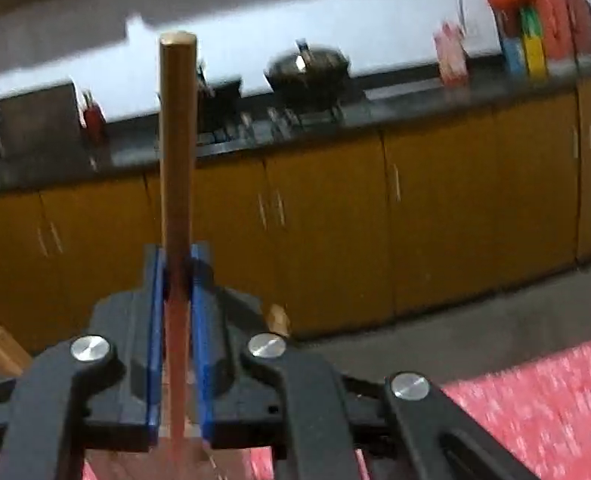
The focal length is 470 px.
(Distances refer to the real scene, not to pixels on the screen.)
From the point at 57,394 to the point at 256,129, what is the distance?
1.463m

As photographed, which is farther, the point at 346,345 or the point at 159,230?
the point at 346,345

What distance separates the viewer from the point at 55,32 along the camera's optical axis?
5.544ft

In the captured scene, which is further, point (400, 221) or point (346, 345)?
point (346, 345)

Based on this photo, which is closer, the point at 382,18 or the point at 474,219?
the point at 474,219

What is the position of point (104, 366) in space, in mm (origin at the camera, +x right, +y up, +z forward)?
(-32, -24, 76)

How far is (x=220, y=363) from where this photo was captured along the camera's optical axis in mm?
84

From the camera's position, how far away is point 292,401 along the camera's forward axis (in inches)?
2.92

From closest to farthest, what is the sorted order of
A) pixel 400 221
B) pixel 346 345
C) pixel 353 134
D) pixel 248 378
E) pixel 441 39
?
pixel 248 378, pixel 353 134, pixel 400 221, pixel 346 345, pixel 441 39

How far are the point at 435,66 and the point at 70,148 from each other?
1.619 metres

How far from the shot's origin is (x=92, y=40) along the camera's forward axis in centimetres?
172.0

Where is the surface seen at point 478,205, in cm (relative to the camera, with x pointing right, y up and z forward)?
(63.6, 8.8, 152.1)

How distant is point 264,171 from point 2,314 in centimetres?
116.2

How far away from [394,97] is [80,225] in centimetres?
124.1

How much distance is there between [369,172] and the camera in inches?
56.77

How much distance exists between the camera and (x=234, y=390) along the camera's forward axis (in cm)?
7.9

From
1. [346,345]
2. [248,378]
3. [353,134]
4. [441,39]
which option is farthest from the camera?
[441,39]

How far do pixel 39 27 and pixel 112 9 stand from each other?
0.364m

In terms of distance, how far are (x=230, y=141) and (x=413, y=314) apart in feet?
3.000

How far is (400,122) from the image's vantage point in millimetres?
1393

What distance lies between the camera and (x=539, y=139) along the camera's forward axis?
146.0 cm

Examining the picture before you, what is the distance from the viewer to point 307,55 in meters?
1.506

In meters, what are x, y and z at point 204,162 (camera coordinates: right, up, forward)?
(-0.277, 0.237, 1.384)
